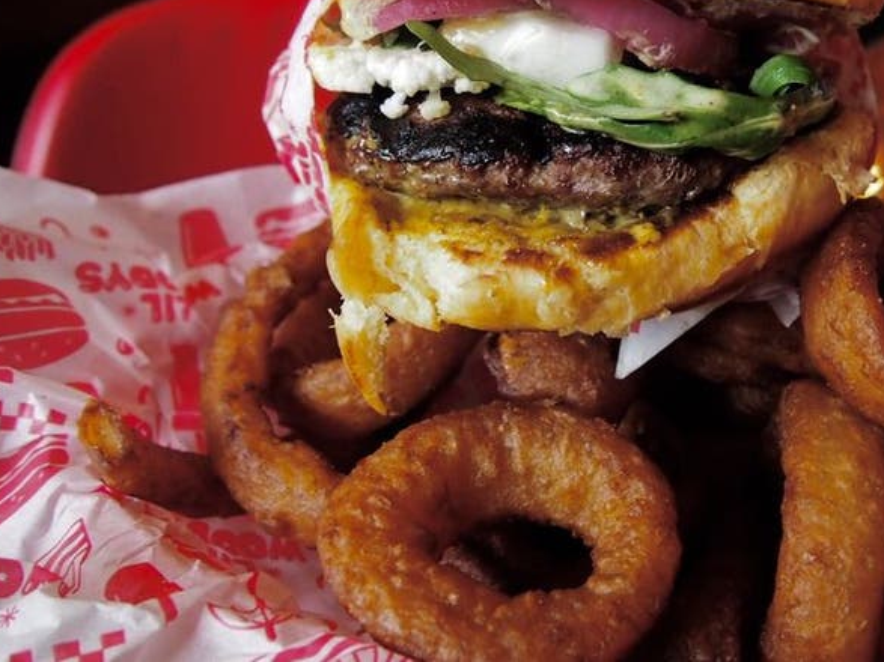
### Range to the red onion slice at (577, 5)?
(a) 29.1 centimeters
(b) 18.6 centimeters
(a) 29.1 centimeters

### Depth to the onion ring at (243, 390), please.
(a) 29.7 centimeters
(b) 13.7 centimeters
(a) 29.7 centimeters

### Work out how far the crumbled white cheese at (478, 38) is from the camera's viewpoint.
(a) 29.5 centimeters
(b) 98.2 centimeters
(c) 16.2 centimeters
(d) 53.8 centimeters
(a) 29.5 centimeters

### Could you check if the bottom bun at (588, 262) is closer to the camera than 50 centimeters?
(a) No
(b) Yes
(b) Yes

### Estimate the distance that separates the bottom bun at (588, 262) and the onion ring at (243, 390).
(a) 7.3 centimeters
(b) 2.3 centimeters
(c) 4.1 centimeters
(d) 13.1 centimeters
(a) 7.3 centimeters

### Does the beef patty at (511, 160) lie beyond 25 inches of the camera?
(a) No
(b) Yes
(a) No

